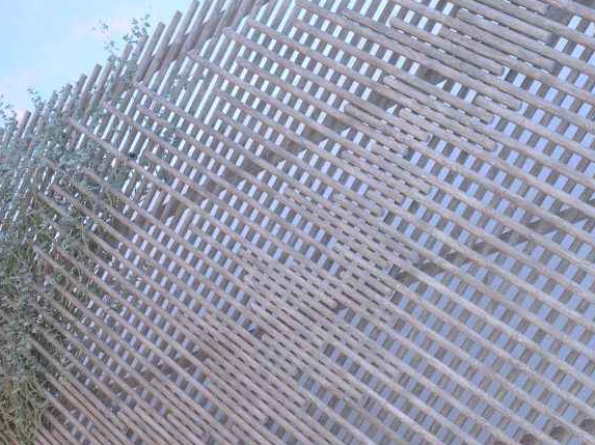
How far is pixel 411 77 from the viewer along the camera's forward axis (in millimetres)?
3912

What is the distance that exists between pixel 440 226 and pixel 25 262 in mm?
2450

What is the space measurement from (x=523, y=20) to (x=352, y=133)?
784 mm

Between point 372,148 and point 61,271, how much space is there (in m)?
1.84

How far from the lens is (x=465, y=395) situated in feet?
14.7

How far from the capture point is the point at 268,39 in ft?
15.0

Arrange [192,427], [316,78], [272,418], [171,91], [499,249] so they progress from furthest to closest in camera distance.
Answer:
[171,91] > [316,78] > [192,427] > [272,418] > [499,249]

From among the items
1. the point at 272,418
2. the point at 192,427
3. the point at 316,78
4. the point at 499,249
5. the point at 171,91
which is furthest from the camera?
the point at 171,91

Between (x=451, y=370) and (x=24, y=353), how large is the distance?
99.3 inches

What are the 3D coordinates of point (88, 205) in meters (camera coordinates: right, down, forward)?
(-1.07, -0.06, 4.97)

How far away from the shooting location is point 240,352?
392 centimetres

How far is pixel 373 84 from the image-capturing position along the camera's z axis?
4.01 metres

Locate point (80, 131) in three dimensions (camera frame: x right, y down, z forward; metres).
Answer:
(-1.10, -0.40, 5.08)

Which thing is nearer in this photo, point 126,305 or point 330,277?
point 330,277

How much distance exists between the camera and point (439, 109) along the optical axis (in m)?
3.77

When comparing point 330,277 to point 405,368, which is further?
point 330,277

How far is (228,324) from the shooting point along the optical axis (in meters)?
4.02

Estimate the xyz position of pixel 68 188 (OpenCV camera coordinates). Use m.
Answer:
(-1.17, -0.14, 5.00)

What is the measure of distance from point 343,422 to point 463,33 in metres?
1.53

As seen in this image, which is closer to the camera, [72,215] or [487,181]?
[487,181]

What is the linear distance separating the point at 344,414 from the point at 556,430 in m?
0.90

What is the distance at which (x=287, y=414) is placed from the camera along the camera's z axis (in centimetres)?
364

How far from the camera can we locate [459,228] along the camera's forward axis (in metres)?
3.58
